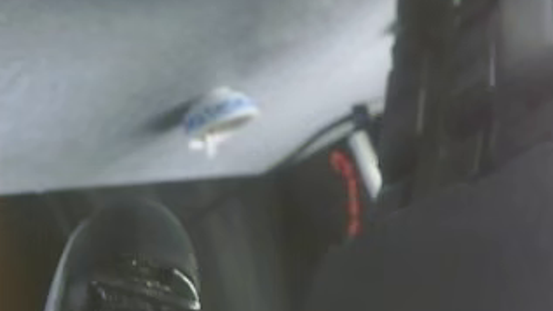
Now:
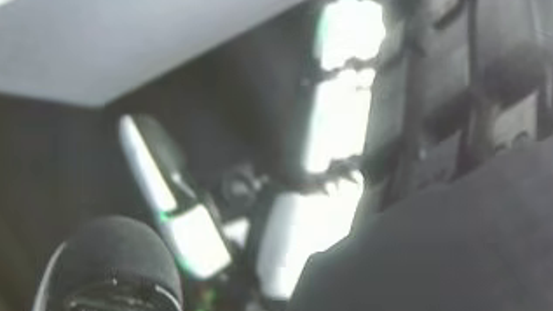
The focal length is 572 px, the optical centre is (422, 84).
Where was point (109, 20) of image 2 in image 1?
[301, 115]
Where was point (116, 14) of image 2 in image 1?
[307, 110]
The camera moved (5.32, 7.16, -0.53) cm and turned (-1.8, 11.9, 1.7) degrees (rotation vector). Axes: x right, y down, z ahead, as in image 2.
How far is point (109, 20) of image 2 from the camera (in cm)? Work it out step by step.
In image 1: (301, 115)
Lens distortion: small
Without the rotation = (301, 115) rotated by (1.8, -11.9, -1.7) degrees = (170, 104)
Parallax in y = 104 - 20 = 84 px
Pixels from centre = 104 - 84 = 20 px
Depth = (focal length * move down - pixels from centre * move ahead) / parallax = (572 * 7.16 - 20 * (-0.53)) / 84 = (4095.52 - (-10.6)) / 84 = 4106.12 / 84 = 48.9 cm
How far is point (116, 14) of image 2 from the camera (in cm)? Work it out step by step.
In image 1: (307, 110)
Lens distortion: small
Without the rotation = (307, 110) rotated by (1.8, -11.9, -1.7) degrees = (177, 99)
Parallax in y = 99 - 14 = 85 px
Pixels from centre = 99 - 84 = 15 px
Depth = (focal length * move down - pixels from centre * move ahead) / parallax = (572 * 7.16 - 15 * (-0.53)) / 85 = (4095.52 - (-7.95)) / 85 = 4103.47 / 85 = 48.3 cm
